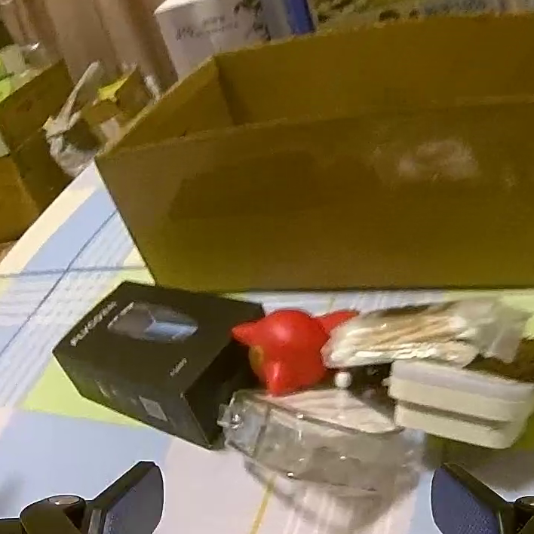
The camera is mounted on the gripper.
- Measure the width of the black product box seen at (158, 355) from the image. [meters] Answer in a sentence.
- The width across the black product box seen at (158, 355) works out to 0.086 meters.
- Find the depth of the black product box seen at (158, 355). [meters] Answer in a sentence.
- Along the camera's viewing axis, the black product box seen at (158, 355) is 0.318 meters out.
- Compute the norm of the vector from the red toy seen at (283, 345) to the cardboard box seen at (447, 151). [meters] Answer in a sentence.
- The straight-line distance between the red toy seen at (283, 345) and the cardboard box seen at (447, 151) is 0.139 meters.
